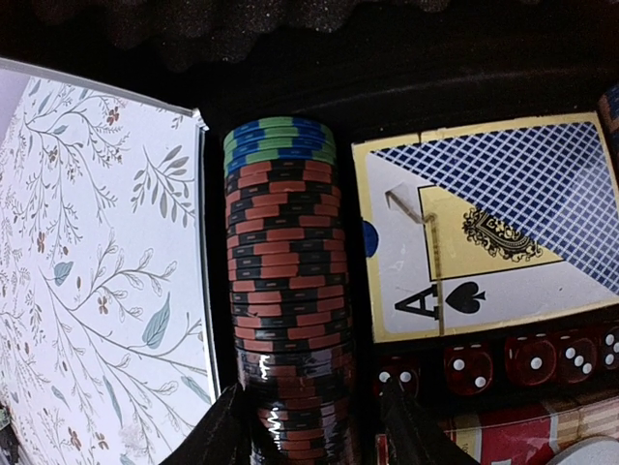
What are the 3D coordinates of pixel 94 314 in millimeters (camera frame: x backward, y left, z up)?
(-176, 139, -54)

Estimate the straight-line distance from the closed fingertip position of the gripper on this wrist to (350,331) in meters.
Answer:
0.024

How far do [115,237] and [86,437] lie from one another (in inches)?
6.24

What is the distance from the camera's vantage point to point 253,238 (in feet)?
0.306

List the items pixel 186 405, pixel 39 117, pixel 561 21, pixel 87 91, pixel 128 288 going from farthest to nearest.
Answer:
1. pixel 39 117
2. pixel 87 91
3. pixel 128 288
4. pixel 186 405
5. pixel 561 21

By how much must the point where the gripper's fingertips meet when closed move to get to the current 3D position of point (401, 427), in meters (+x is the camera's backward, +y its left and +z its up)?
(0.021, -0.022, 0.002)

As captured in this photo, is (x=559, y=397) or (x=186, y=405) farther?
(x=186, y=405)

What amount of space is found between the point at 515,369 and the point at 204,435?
9.3 centimetres

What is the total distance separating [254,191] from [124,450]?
199 mm

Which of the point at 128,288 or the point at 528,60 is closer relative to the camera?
the point at 528,60

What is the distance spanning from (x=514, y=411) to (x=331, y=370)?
0.064 meters

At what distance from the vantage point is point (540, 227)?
8.3 centimetres

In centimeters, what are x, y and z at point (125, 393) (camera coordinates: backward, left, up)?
(-16.1, 11.2, -9.9)

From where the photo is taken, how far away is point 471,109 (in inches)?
3.67

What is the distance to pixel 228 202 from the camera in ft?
0.333

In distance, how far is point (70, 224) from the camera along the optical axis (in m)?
0.196

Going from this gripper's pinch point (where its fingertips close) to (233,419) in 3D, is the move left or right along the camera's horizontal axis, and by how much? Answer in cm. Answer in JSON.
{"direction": "left", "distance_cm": 2.2}

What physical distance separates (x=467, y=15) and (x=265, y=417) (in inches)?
5.36

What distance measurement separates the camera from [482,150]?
0.301ft

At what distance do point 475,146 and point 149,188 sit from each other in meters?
0.162

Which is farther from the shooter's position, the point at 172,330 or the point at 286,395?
the point at 172,330

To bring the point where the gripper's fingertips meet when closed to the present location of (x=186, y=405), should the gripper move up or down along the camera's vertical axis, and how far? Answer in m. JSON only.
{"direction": "down", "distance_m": 0.038}

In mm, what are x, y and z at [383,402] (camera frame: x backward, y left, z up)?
(-88, -22, -51)

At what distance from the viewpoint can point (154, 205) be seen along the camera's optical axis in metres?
0.166

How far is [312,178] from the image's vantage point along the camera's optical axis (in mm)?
97

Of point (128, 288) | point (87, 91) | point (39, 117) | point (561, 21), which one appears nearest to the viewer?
point (561, 21)

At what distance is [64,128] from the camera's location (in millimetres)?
219
